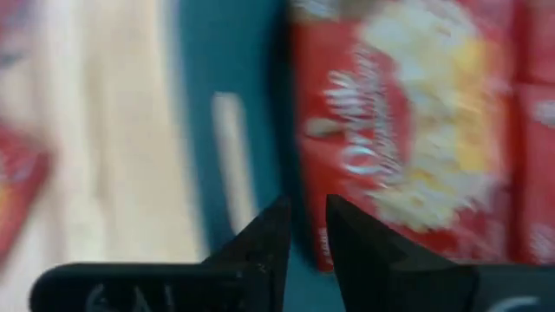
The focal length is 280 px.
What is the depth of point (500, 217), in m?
0.141
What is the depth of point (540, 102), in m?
0.131
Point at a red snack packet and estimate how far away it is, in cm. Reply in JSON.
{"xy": [23, 157], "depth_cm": 22.6}
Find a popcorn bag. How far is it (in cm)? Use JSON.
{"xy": [403, 64], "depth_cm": 13.6}
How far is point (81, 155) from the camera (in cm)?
23.4
